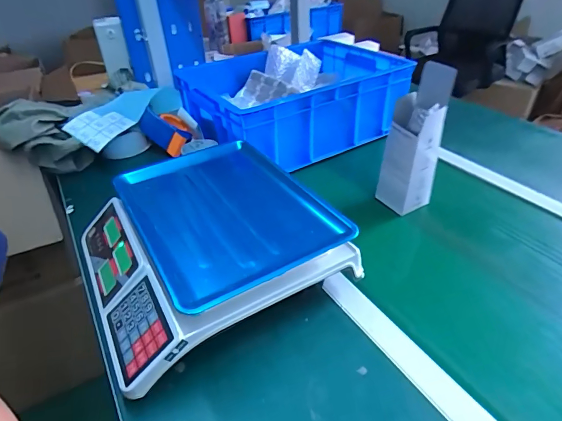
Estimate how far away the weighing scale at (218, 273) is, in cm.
56.3
